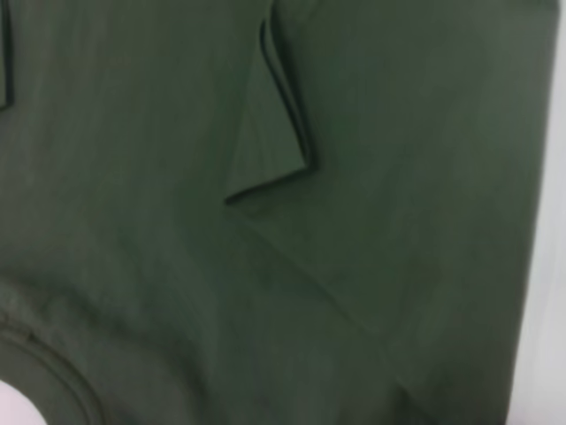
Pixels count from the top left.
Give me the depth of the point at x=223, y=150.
25.3 centimeters
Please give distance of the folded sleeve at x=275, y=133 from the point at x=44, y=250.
14.1 centimeters
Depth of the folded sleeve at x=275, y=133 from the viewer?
23.4 centimeters
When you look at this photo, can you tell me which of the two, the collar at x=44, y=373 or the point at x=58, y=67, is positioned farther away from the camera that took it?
the point at x=58, y=67
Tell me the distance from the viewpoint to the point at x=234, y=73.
25.9 centimeters
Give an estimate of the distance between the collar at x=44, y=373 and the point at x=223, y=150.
14.0 centimeters
